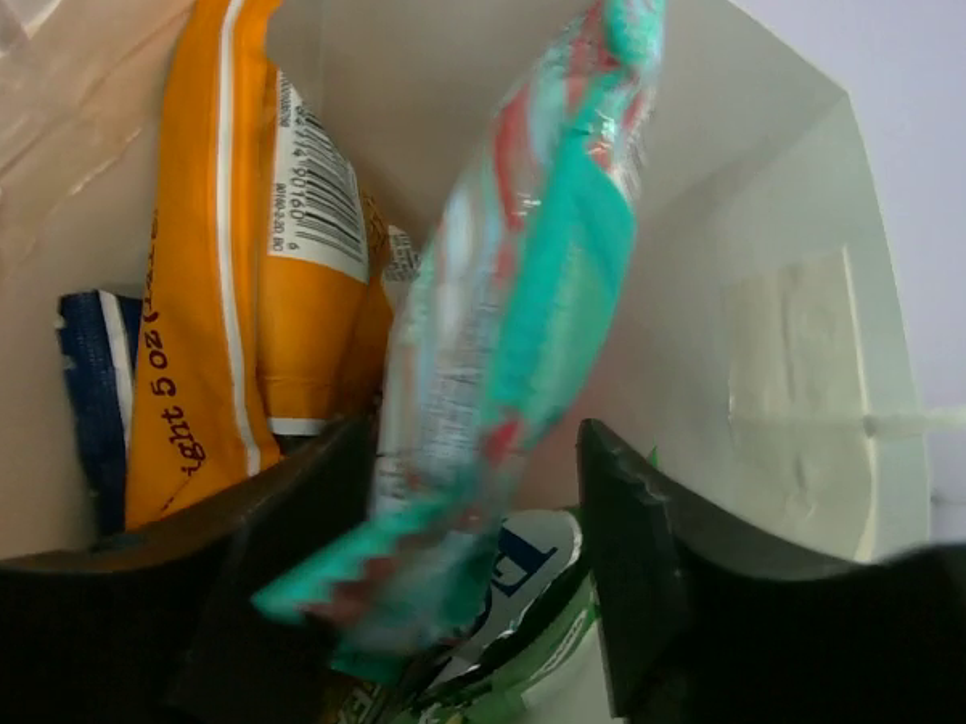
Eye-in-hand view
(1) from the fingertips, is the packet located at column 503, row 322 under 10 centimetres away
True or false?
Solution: True
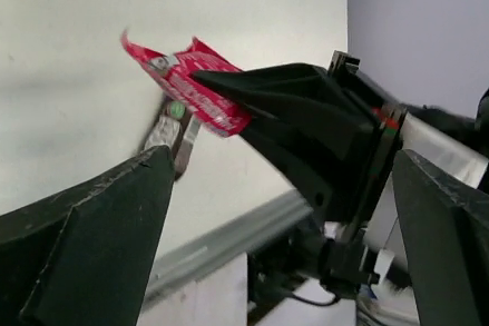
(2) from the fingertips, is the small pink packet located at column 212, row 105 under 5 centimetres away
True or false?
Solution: False
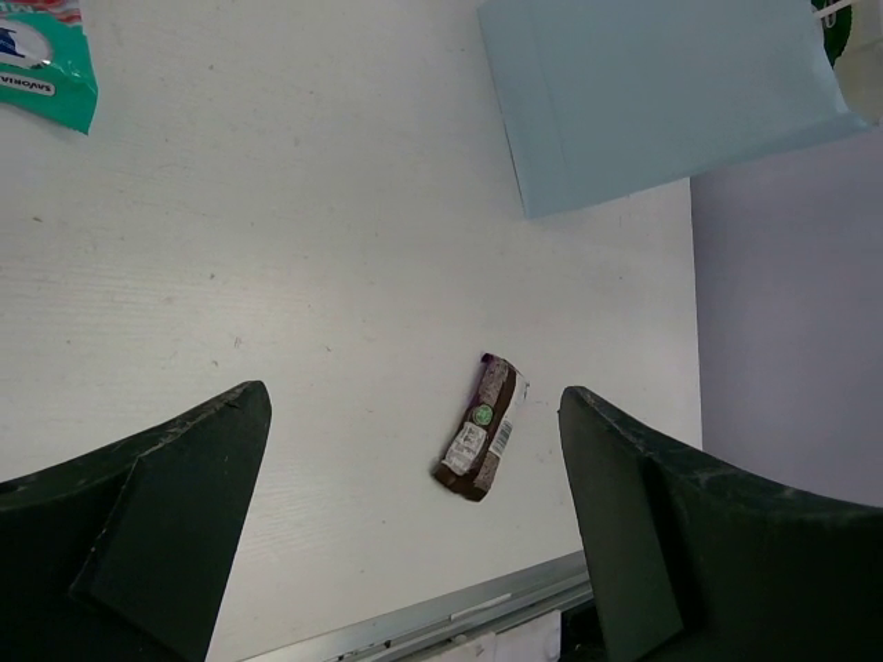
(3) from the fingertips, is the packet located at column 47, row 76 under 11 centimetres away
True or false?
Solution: False
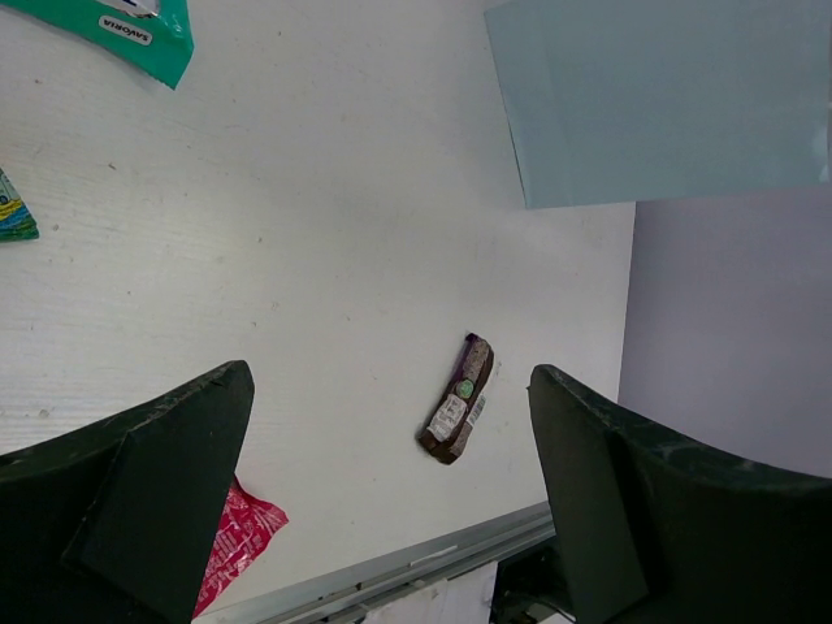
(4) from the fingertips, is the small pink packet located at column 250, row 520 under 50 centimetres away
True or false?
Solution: True
